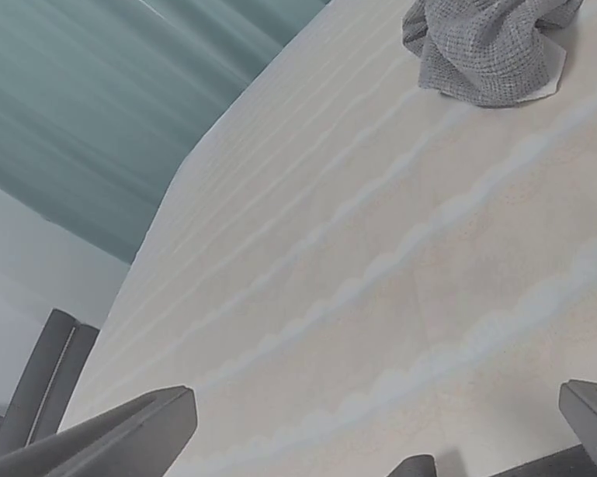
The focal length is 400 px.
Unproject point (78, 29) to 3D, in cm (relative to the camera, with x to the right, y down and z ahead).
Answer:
(-94.4, -83.2, 146.1)

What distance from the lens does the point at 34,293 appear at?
85.18 inches

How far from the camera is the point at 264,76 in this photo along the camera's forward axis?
1113 millimetres

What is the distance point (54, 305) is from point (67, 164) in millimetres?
818

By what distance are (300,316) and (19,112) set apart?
7.148ft

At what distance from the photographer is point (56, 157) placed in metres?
1.986

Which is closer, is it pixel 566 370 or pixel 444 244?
pixel 566 370

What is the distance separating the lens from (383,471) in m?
0.163

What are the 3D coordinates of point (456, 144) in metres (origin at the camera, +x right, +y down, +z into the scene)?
(0.098, -0.058, 0.235)

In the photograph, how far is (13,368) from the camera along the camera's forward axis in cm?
202.9

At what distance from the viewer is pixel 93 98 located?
5.588ft

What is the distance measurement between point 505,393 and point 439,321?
0.165ft

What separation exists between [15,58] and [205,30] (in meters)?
0.975

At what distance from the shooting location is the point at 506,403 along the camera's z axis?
13.4 cm

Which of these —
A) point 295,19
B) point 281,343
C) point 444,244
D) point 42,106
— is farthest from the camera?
point 42,106

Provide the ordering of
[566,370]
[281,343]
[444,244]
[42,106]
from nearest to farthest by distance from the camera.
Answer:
[566,370]
[444,244]
[281,343]
[42,106]

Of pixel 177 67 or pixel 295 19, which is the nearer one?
pixel 295 19

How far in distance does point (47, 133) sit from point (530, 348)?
228.8 cm

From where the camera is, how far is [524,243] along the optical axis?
0.527 ft

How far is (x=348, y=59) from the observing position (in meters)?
0.527

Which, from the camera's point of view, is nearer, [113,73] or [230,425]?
[230,425]

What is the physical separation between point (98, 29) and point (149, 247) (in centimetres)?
104.3

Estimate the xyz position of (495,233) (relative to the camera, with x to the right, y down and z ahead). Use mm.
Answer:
(93, -1, 177)
